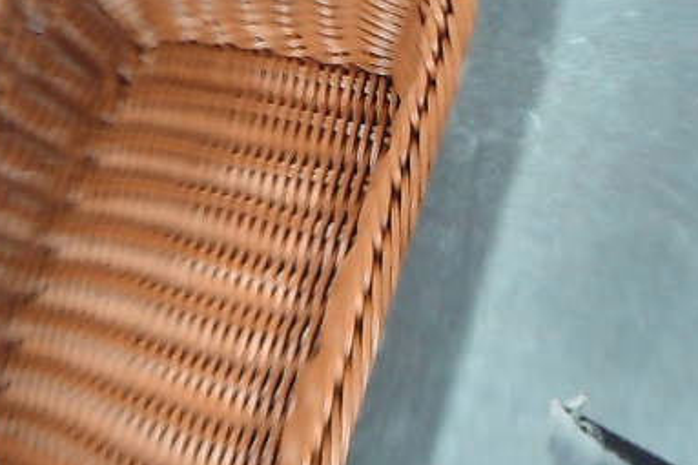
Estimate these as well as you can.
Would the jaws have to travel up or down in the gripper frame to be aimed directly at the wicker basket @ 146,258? down
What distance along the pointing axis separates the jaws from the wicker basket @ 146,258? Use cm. 19.4 cm
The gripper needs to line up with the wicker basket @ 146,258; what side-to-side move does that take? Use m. left: 0.055 m
